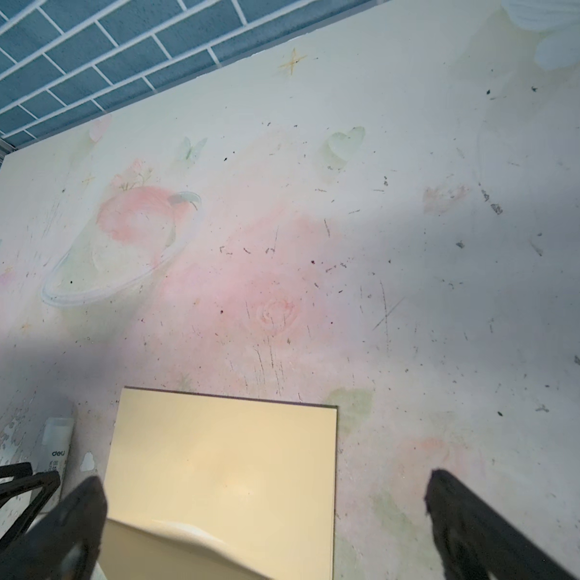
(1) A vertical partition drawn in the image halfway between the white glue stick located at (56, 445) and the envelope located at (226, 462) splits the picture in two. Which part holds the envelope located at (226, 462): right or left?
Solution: right
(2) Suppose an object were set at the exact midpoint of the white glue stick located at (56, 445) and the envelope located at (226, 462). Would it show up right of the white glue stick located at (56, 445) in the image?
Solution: yes
